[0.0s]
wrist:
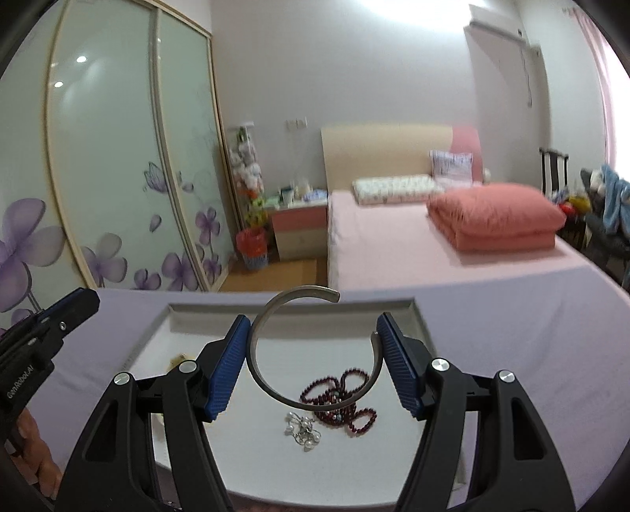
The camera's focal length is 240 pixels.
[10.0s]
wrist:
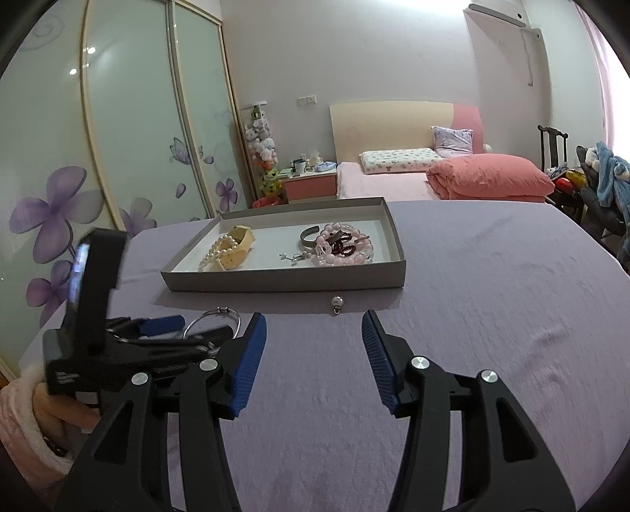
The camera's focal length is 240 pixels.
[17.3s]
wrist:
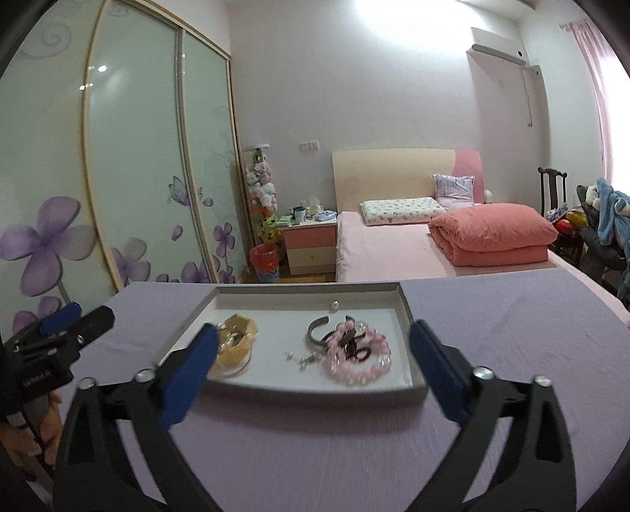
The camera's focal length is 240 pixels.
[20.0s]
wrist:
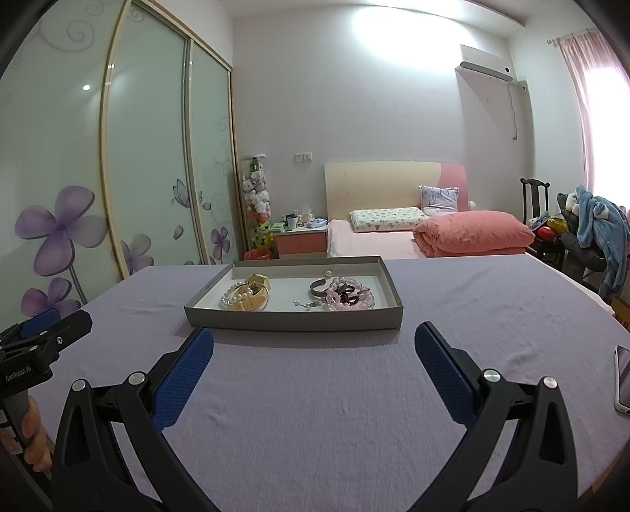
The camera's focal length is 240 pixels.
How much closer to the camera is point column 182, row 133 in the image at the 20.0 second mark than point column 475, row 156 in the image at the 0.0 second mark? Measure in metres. 0.365 m.
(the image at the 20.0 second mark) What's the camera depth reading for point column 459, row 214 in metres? 1.306 m.
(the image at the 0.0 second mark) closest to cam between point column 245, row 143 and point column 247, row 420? Point column 247, row 420.
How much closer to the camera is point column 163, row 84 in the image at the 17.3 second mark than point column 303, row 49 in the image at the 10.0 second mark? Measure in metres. 0.615 m.
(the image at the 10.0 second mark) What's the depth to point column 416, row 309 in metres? 0.224 m.
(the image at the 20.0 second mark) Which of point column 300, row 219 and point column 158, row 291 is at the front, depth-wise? Point column 158, row 291.
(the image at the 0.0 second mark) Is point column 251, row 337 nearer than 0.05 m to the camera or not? No.
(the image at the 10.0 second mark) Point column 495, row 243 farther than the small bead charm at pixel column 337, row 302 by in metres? 0.050 m.
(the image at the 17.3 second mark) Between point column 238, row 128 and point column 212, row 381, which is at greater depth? Point column 238, row 128.
